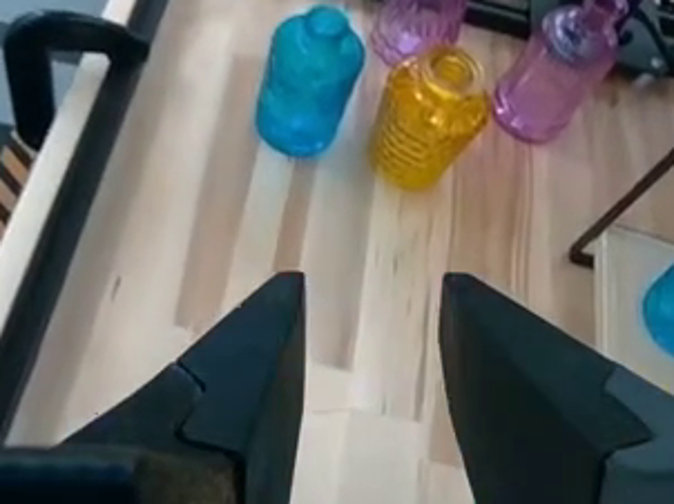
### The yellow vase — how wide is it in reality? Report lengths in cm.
6.8 centimetres

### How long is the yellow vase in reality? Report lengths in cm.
10.4 centimetres

